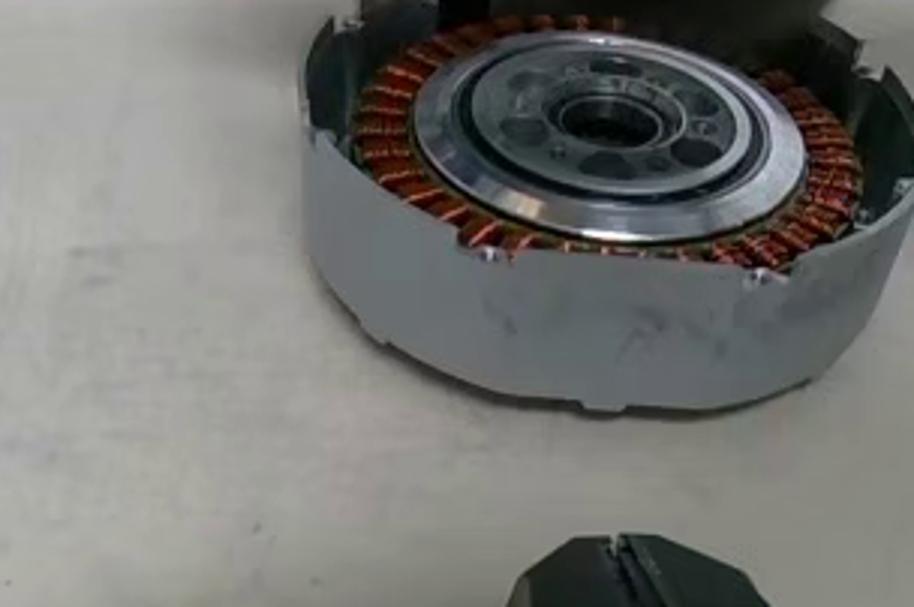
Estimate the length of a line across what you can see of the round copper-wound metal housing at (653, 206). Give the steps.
Real size ≈ 8.3 cm
Edge pixels: (306, 145), (901, 251)
Size in pixels = √((901 − 306)² + (251 − 145)²) = 604 px
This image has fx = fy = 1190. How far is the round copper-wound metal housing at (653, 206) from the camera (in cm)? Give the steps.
Depth = focal length × real size ÷ size in pixels = 1190 × 8.3 ÷ 604 = 16.4 cm
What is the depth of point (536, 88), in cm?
18.0
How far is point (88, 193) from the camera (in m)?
0.191
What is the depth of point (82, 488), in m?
0.148
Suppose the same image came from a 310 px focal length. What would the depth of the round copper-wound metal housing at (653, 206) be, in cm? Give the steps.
Depth = focal length × real size ÷ size in pixels = 310 × 8.3 ÷ 604 = 4.3 cm
